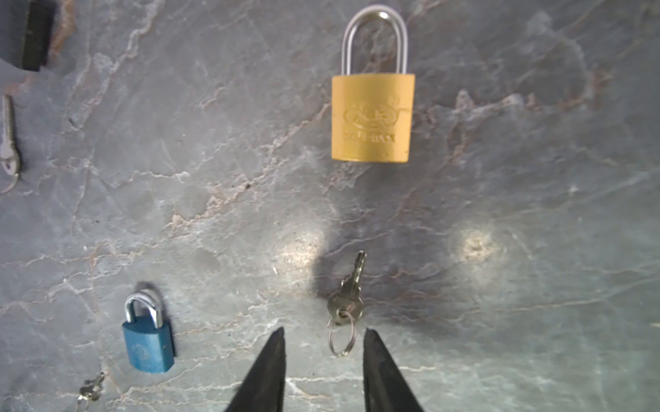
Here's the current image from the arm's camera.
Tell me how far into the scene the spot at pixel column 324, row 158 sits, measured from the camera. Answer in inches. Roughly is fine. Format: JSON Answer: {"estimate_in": 4}
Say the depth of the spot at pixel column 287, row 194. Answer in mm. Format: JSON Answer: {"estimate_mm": 104}
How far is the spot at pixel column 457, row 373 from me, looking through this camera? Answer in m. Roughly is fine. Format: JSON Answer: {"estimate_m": 0.11}
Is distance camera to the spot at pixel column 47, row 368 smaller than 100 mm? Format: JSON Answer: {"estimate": false}
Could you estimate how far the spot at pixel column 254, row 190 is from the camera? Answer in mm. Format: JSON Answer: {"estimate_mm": 107}
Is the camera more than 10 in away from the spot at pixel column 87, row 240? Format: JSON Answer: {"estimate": false}
